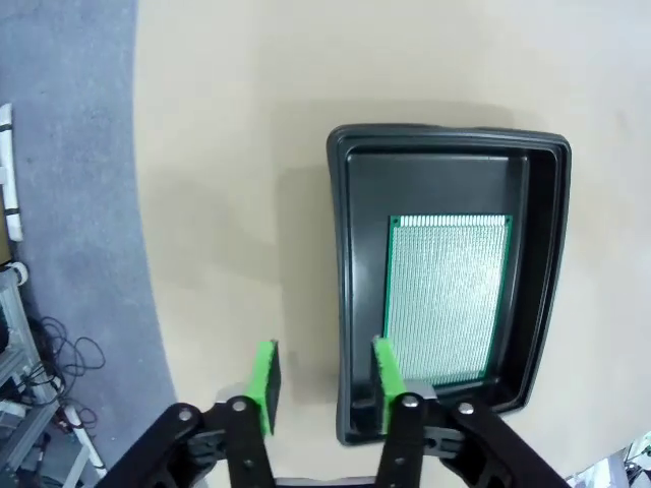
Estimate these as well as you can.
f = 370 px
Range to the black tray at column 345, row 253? 17.3 cm.
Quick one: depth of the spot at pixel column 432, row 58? 17.8 cm.
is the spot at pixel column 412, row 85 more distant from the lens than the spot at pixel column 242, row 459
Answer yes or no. Yes.
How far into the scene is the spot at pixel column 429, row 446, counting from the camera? 10.6 cm.
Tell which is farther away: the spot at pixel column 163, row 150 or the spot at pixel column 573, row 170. The spot at pixel column 573, row 170.
